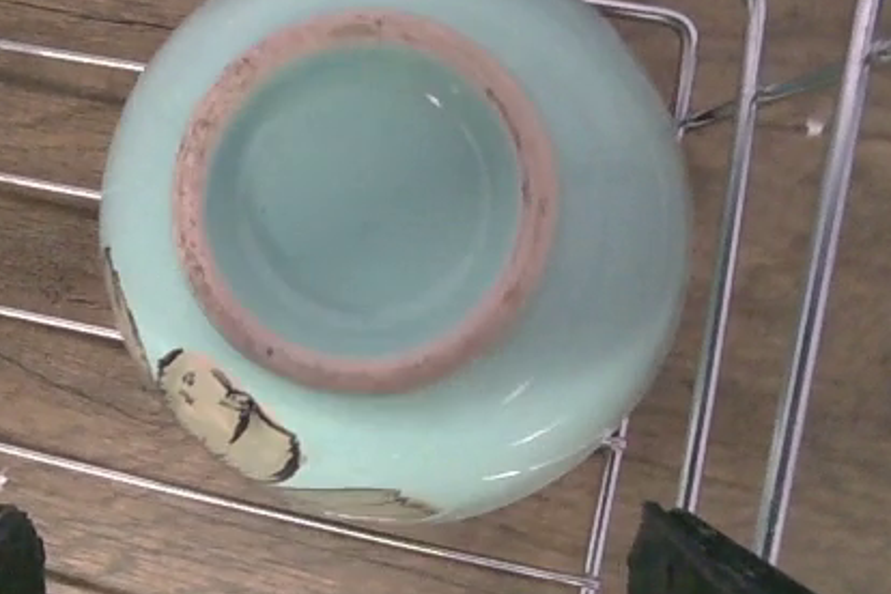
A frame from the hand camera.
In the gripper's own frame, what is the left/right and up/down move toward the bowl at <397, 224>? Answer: You'd move 0.8 centimeters to the right and 2.6 centimeters up.
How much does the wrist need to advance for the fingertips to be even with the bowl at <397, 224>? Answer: The bowl at <397, 224>: 3.5 centimeters.
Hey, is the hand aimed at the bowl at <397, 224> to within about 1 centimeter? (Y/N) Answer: N
